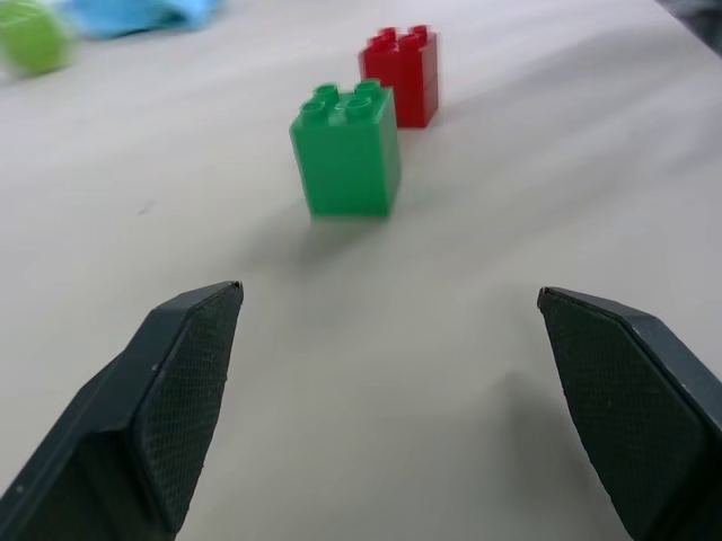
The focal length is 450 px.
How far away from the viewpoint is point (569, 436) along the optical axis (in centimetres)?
8.9

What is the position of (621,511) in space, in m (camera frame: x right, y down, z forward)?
(0.041, 0.038, 0.070)

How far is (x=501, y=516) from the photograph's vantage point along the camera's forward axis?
77mm

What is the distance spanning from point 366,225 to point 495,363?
79 millimetres

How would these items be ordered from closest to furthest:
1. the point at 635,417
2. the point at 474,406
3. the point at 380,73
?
the point at 635,417, the point at 474,406, the point at 380,73

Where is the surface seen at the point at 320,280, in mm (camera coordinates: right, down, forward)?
(-13, 3, 146)

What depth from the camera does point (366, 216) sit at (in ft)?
0.570

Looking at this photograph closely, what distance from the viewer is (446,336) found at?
4.58 inches

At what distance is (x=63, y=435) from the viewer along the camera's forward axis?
55 mm

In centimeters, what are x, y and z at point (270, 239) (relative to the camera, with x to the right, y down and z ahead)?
(-3.5, -1.3, 17.3)

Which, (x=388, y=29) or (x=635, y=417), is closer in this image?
(x=635, y=417)

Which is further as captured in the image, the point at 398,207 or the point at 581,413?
the point at 398,207

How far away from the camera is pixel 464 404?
0.101 meters

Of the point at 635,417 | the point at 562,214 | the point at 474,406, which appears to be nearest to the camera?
the point at 635,417

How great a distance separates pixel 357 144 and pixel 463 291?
6.6 centimetres

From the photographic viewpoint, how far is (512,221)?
155 millimetres

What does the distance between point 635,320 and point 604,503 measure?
32mm

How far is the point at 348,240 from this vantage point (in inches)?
6.40

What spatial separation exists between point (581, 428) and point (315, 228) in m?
0.117

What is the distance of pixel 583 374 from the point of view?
8.2 cm

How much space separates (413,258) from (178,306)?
0.086 metres

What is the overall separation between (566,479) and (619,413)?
1.9 centimetres
